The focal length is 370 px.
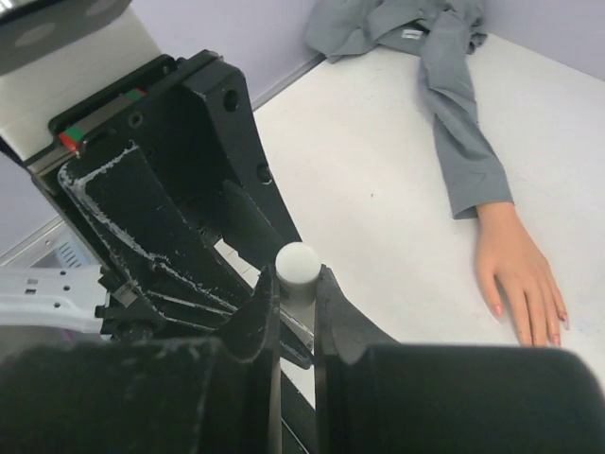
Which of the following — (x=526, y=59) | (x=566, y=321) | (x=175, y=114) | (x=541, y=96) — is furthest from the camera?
(x=526, y=59)

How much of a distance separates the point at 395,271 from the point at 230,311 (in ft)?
1.309

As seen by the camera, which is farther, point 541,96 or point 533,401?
point 541,96

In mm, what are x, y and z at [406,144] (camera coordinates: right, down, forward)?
(171, -146, 614)

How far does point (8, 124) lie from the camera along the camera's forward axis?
0.099 metres

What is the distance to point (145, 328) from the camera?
41.7 cm

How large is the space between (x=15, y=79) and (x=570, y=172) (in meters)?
0.655

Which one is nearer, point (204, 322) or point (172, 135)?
point (172, 135)

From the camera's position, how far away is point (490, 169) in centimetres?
50.2

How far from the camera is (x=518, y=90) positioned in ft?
2.071

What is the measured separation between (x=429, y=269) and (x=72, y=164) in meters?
0.477

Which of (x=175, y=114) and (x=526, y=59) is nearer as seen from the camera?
(x=175, y=114)

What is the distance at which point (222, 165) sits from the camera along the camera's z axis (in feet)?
0.471

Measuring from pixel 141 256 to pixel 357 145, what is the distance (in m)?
0.548

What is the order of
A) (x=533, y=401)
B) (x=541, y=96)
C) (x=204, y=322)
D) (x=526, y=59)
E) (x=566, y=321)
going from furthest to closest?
(x=526, y=59) > (x=541, y=96) > (x=566, y=321) > (x=204, y=322) > (x=533, y=401)

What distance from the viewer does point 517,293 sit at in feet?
1.464

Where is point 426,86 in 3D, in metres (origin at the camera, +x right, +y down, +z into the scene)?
(0.201, -0.237, 0.598)

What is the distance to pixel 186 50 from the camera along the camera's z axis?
627 mm

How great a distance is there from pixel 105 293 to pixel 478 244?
46.0 cm

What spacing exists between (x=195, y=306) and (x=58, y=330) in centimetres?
51.7

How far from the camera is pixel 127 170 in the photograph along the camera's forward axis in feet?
0.350

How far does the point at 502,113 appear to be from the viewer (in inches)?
24.16

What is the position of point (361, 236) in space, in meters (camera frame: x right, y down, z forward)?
(0.086, 0.008, 0.547)
